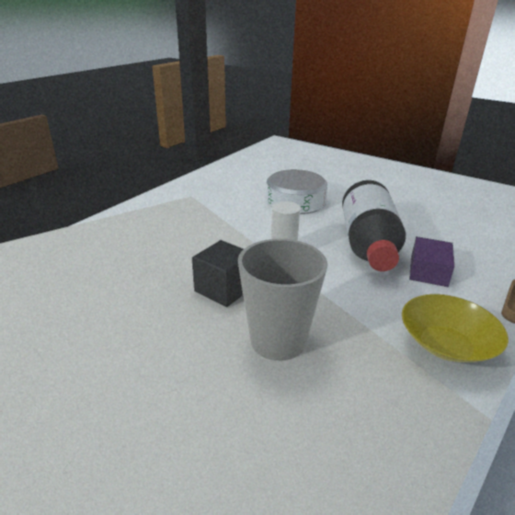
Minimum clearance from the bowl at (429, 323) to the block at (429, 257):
54 millimeters
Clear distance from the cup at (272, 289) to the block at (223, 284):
34 millimeters
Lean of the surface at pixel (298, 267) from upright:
8 degrees
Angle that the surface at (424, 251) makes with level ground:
0 degrees
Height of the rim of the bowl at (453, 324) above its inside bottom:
21 millimeters
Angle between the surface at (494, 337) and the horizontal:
48 degrees
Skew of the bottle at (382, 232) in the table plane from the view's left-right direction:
85 degrees
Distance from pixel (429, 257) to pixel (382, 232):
56 millimeters
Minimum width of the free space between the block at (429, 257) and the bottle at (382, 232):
11 millimeters
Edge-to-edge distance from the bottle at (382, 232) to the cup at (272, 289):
101 millimeters
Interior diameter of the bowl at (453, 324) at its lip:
81 millimeters
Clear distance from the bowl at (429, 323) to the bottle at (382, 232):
53 millimeters
